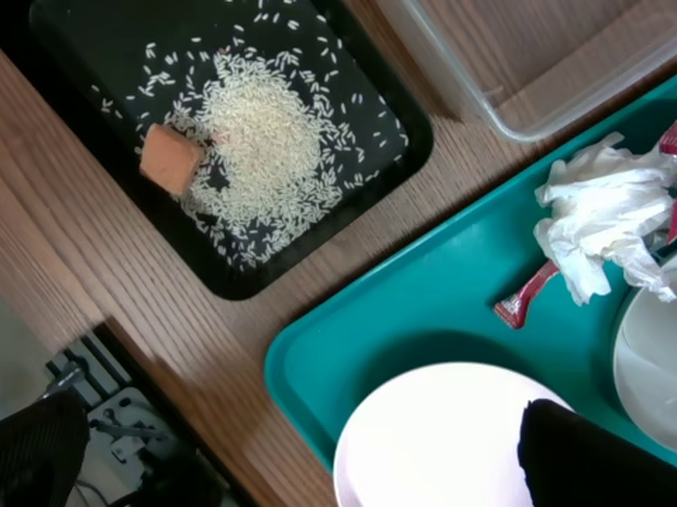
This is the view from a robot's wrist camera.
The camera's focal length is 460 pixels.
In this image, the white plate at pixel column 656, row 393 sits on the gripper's right.
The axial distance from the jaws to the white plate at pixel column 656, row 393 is 7.9 inches.
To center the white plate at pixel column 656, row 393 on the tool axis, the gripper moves 10.9 inches right and 7.2 inches down.
